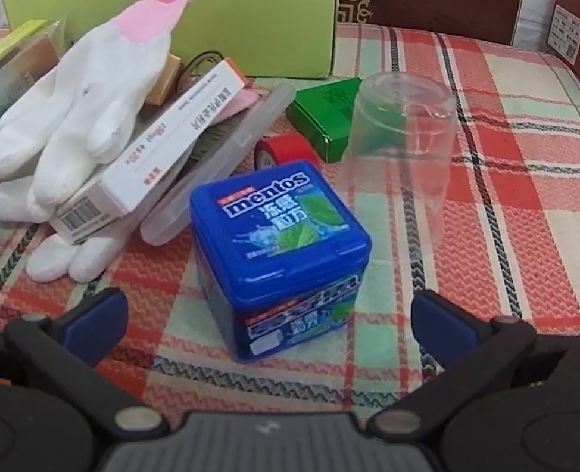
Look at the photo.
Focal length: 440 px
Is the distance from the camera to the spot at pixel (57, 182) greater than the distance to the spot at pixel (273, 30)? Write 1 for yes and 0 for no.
0
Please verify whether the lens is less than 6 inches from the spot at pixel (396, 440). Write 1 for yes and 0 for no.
1
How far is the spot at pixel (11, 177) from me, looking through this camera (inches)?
It's about 7.3 inches away.
